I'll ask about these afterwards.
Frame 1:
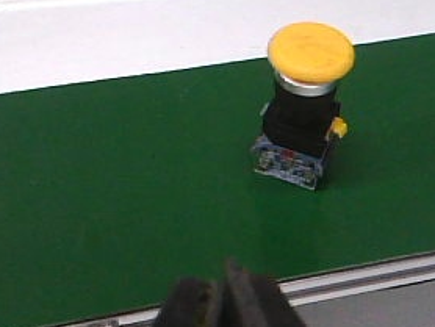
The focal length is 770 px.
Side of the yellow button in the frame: right.
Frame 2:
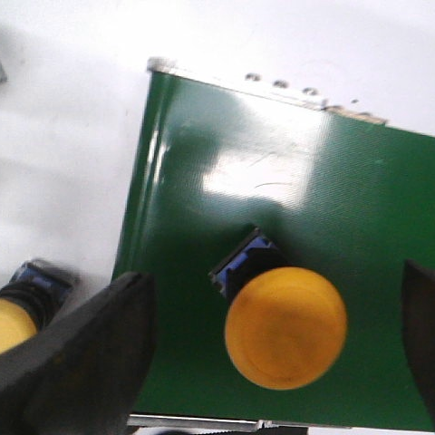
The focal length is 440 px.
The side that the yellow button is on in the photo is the right.
